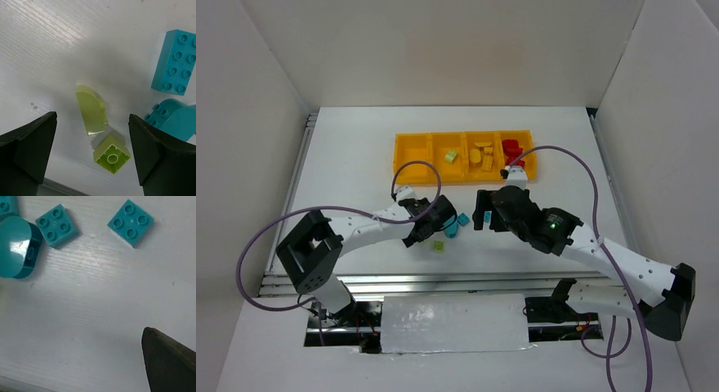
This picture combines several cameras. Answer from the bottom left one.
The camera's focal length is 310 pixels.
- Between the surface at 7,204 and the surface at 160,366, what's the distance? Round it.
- Looks like 25 cm.
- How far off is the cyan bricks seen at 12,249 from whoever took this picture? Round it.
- The camera is 30 cm from the cyan bricks seen at 12,249.
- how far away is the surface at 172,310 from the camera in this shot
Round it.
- Somewhere near 31 cm.
